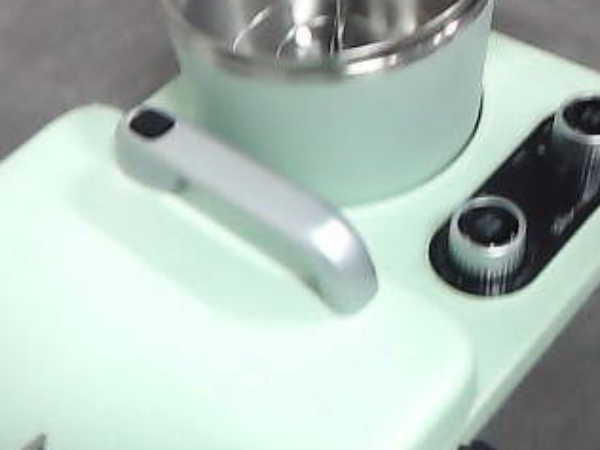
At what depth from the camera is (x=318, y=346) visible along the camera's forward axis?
33.7 centimetres

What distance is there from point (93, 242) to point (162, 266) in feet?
0.128

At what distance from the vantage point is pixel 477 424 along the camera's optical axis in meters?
0.359

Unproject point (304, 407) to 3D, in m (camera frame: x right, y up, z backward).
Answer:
(0.002, -0.069, -0.322)

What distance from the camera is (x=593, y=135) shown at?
0.420 m

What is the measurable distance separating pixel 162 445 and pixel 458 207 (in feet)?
0.555

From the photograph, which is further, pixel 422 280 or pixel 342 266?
pixel 422 280

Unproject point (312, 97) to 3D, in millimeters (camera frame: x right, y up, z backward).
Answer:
(5, 55, -375)

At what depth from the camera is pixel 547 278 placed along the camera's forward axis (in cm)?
38.9

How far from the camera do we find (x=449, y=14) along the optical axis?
371mm

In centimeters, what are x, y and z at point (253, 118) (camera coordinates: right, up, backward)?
(-2.1, 4.8, -39.3)

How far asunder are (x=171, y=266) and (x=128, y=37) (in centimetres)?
31.3

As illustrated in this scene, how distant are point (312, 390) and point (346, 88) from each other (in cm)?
13.0

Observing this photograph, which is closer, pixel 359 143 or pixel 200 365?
pixel 200 365

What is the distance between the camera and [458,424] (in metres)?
0.339

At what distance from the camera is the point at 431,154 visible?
1.387 feet

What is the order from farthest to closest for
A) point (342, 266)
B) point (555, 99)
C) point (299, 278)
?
point (555, 99)
point (299, 278)
point (342, 266)

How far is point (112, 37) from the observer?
0.638m

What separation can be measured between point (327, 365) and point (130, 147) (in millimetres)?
134

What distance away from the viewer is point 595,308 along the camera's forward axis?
44.3 cm

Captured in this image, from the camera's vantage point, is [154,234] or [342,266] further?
[154,234]

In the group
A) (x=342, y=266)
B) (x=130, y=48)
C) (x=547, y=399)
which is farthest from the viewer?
(x=130, y=48)

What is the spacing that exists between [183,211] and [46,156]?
90mm
